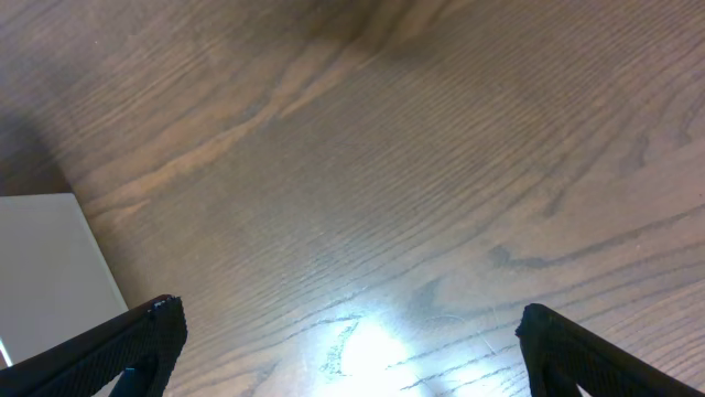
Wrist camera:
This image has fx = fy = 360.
[request] Depth comparison between the spot at column 20, row 113 and the spot at column 662, row 191: which is farther?
1: the spot at column 20, row 113 2: the spot at column 662, row 191
[reply] 1: the spot at column 20, row 113
[request] How far away does the spot at column 138, row 202 sit from the point where this was shot?
1: 32.3 centimetres 2: 52.9 centimetres
[reply] 1: 32.3 centimetres
[request] What's the distance from my viewpoint to the spot at column 421, row 239?
1: 15.7 centimetres 2: 4.4 centimetres 3: 8.3 centimetres 4: 29.7 centimetres
[reply] 4: 29.7 centimetres
[request] Could you estimate how far the spot at column 512, row 183 is from the camera?
1: 13.8 centimetres 2: 59.1 centimetres 3: 28.6 centimetres
[reply] 3: 28.6 centimetres
[request] What's the distance from my viewpoint to the spot at column 34, row 248?
1: 13.2 centimetres 2: 50.3 centimetres 3: 98.2 centimetres 4: 25.7 centimetres
[reply] 4: 25.7 centimetres
[request] Estimate the true distance between the spot at column 421, row 239 and the spot at column 138, row 202.
1: 55.6 centimetres 2: 25.5 centimetres 3: 11.7 centimetres 4: 5.3 centimetres
[reply] 2: 25.5 centimetres
